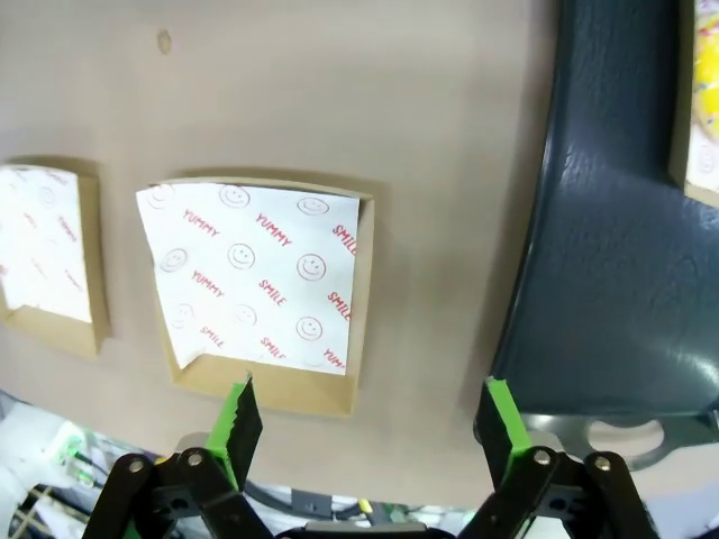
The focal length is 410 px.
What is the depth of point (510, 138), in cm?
20.9
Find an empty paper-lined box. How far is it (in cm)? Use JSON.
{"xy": [257, 281], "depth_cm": 25.7}
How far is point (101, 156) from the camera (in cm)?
23.5
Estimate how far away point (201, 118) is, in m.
0.22
